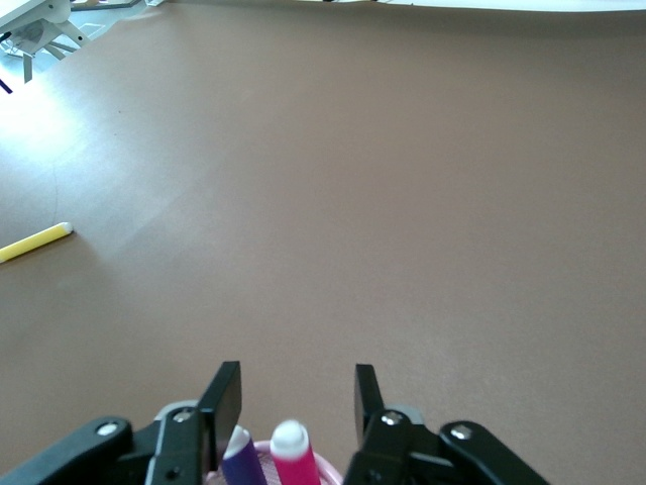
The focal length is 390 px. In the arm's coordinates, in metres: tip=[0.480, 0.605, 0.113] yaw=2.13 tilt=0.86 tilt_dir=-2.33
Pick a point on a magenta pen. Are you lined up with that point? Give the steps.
Magenta pen: at (290, 449)
Spot straight below the gripper: (360, 450)
Gap right in the picture ≈ -0.001 m
Gap up in the picture ≈ -0.026 m
Picture right, in the arm's axes = (cos(yaw), sin(yaw)) = (cos(2.13), sin(2.13)) = (-0.531, 0.848)
Picture up, in the arm's axes = (-sin(yaw), cos(yaw)) = (-0.848, -0.531)
Move = gap right * picture right + gap up * picture up = -0.001 * (-0.531, 0.848) + (-0.026) * (-0.848, -0.531) = (0.023, 0.013) m
Target = tip + move = (0.480, 0.605) + (0.023, 0.013) = (0.503, 0.618) m
Length of the move = sqrt(0.023^2 + 0.013^2) = 0.026 m
Lined up (within 0.02 m)? 0.026 >= 0.02, so no
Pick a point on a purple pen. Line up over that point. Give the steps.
Purple pen: at (240, 464)
Spot straight below the gripper: (360, 450)
Gap right in the picture ≈ -0.030 m
Gap up in the picture ≈ -0.025 m
Picture right, in the arm's axes = (cos(yaw), sin(yaw)) = (cos(2.13), sin(2.13)) = (-0.531, 0.848)
Picture up, in the arm's axes = (-sin(yaw), cos(yaw)) = (-0.848, -0.531)
Move = gap right * picture right + gap up * picture up = -0.030 * (-0.531, 0.848) + (-0.025) * (-0.848, -0.531) = (0.037, -0.012) m
Target = tip + move = (0.480, 0.605) + (0.037, -0.012) = (0.517, 0.593) m
Length of the move = sqrt(0.037^2 + (-0.012)^2) = 0.039 m
Already lined up (within 0.02 m)? 0.039 >= 0.02, so no
